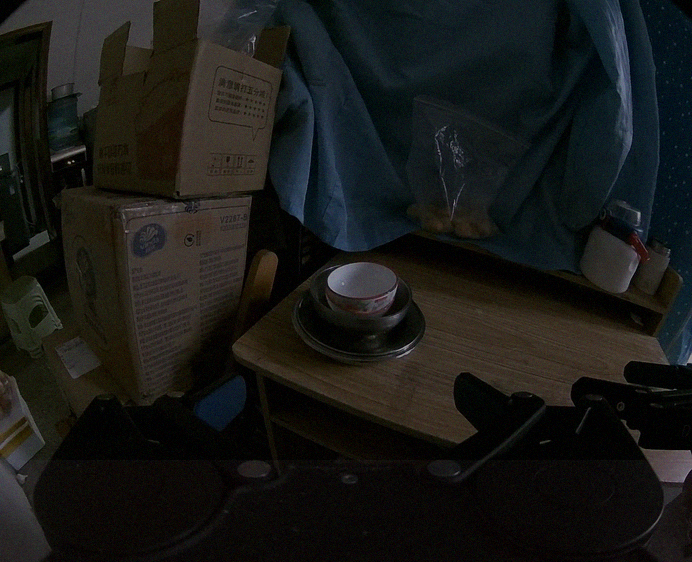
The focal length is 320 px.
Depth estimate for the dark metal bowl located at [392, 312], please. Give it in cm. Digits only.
36.1
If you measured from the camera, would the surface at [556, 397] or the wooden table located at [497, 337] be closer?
surface at [556, 397]
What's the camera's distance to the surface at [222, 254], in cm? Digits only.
39.9
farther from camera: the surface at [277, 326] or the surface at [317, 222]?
surface at [317, 222]
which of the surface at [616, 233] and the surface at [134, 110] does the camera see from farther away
surface at [616, 233]
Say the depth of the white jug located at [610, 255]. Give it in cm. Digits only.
39.8
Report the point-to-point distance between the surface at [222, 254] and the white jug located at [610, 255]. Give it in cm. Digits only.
60.1
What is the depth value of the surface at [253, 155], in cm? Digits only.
39.0
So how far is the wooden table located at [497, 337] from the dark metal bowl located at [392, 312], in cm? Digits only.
17.1
